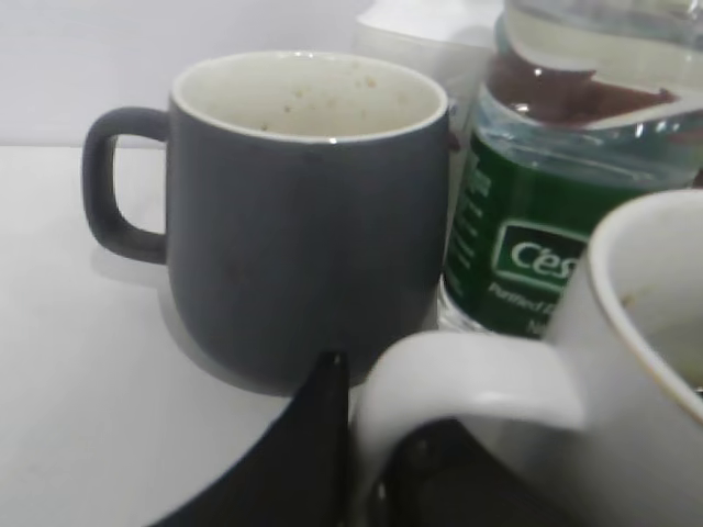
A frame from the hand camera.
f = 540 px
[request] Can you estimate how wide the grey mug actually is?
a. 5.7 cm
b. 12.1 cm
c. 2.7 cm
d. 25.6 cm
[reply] b
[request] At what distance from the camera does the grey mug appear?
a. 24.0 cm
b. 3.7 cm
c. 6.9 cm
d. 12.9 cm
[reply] d
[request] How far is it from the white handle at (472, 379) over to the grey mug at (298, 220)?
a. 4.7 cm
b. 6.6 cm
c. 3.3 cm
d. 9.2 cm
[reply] b
